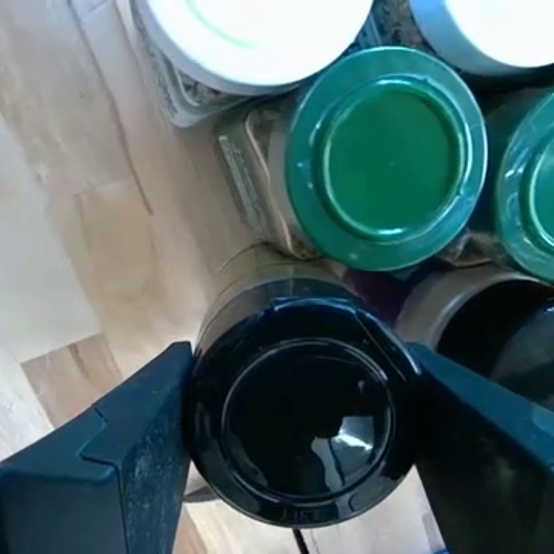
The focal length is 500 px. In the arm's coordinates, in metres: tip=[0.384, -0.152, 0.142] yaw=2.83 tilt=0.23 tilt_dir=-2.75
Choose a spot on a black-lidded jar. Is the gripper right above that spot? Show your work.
Black-lidded jar: at (300, 414)
Where the gripper would land: (302, 363)
Offset right in the image ≈ -0.007 m
Offset up in the image ≈ -0.002 m
Image right, in the arm's axes = (cos(yaw), sin(yaw)) = (cos(2.83), sin(2.83)) = (-0.952, 0.307)
Image up, in the arm's axes = (-sin(yaw), cos(yaw)) = (-0.307, -0.952)
Move = offset right * image right + offset up * image up = -0.007 * (-0.952, 0.307) + (-0.002) * (-0.307, -0.952) = (0.007, 0.000) m
New position = tip + move = (0.384, -0.152) + (0.007, 0.000) = (0.391, -0.152) m
Length of the move = sqrt(0.007^2 + 0.000^2) = 0.007 m
Lined up (within 0.02 m)? 0.007 < 0.02, so yes
